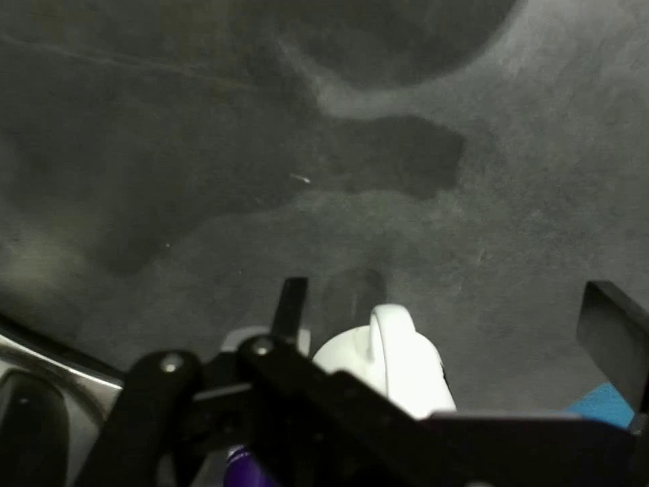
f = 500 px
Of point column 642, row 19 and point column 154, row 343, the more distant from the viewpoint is point column 154, row 343.
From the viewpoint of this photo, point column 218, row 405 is eleven centimetres away.
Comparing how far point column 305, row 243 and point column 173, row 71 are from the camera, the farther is point column 305, row 243.
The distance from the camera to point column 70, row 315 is twenty-eight centimetres.
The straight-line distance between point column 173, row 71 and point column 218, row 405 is fifteen centimetres.
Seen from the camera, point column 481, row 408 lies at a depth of thirty-four centimetres.
